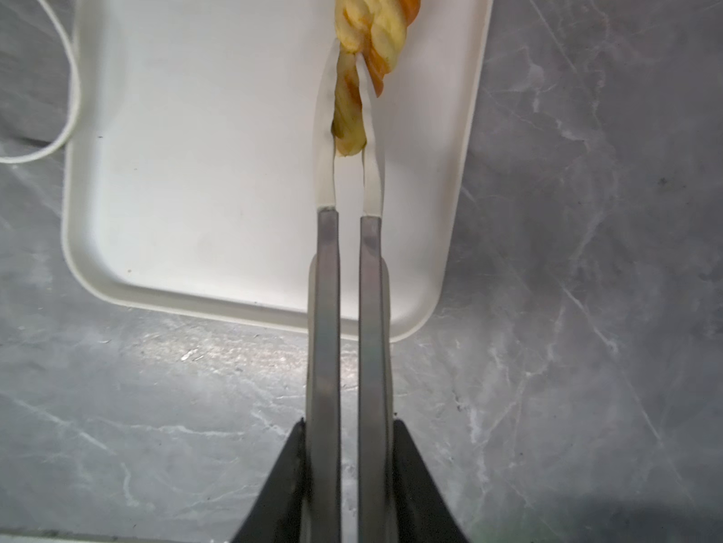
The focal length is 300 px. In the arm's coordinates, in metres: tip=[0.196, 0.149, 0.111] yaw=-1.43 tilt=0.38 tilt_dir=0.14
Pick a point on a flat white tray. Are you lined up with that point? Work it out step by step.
Flat white tray: at (199, 188)
Going straight down, the gripper lands at: (344, 436)
Gap right in the image ≈ -0.088 m
Gap up in the image ≈ 0.084 m
Image right, in the arm's axes = (cos(yaw), sin(yaw)) = (cos(-1.43), sin(-1.43)) = (0.140, -0.990)
Image up, in the arm's axes = (-sin(yaw), cos(yaw)) = (0.990, 0.140)
Move = gap right * image right + gap up * image up = -0.088 * (0.140, -0.990) + 0.084 * (0.990, 0.140) = (0.071, 0.099) m
New position = tip + move = (0.196, 0.149) + (0.071, 0.099) = (0.267, 0.248) m
Distance to move = sqrt(0.071^2 + 0.099^2) = 0.122 m
Lined up (within 0.02 m)? 0.122 >= 0.02, so no
